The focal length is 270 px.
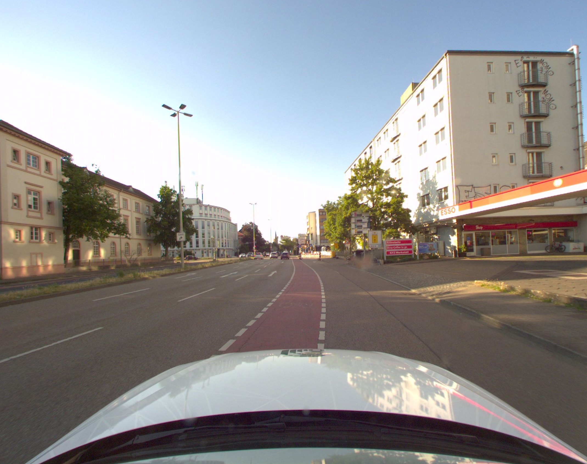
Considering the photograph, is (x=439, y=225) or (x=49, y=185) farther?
(x=49, y=185)

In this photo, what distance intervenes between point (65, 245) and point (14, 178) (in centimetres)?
850

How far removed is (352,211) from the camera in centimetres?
2688

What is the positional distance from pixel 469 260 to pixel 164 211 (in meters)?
51.1

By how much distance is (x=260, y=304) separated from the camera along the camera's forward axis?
24.8 feet

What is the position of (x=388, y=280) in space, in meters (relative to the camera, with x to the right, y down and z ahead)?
(4.74, 2.40, 13.04)

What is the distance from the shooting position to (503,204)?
16804 mm

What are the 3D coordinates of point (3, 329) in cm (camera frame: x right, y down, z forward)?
(-620, 207, 572)

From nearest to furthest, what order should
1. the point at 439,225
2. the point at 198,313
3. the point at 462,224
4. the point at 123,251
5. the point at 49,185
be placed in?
the point at 198,313 → the point at 462,224 → the point at 439,225 → the point at 49,185 → the point at 123,251

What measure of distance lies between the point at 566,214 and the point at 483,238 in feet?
21.3

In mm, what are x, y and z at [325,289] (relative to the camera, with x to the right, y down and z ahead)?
(1260, 2262, 10319)

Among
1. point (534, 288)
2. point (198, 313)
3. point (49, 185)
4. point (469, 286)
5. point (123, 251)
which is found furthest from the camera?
point (123, 251)

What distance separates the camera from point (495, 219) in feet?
77.6

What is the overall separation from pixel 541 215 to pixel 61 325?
3338 cm

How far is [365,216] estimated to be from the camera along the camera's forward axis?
26.5 metres

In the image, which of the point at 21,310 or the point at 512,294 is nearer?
the point at 512,294

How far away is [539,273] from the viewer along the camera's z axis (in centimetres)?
1130

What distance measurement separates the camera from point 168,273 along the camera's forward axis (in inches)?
778

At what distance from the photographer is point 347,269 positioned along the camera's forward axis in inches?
801

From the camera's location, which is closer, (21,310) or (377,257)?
(21,310)

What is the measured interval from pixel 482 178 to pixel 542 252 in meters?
8.63

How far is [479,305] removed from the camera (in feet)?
20.8

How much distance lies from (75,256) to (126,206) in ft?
46.1
